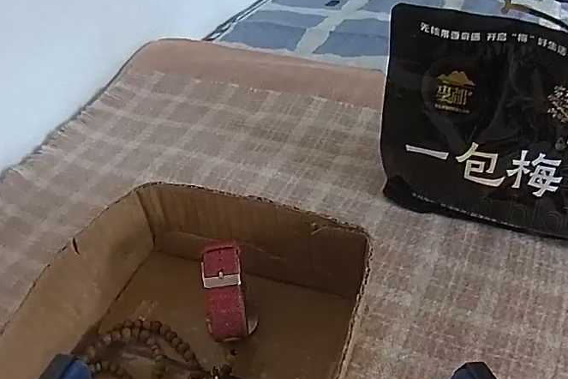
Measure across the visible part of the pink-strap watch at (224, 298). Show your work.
Real size: about 5.5 cm
Endpoints: (216, 241), (231, 341)
Apparent size = sqrt((231 - 216)^2 + (341 - 241)^2) = 101 px
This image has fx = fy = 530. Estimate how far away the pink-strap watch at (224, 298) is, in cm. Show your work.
Depth = focal length * real size / apparent size = 530 * 5.5 / 101 = 28.9 cm
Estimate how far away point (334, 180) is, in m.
0.418
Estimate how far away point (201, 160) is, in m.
0.454
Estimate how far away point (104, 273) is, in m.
0.333
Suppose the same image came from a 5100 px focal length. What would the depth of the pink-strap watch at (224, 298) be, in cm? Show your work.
Depth = focal length * real size / apparent size = 5100 * 5.5 / 101 = 277.7 cm
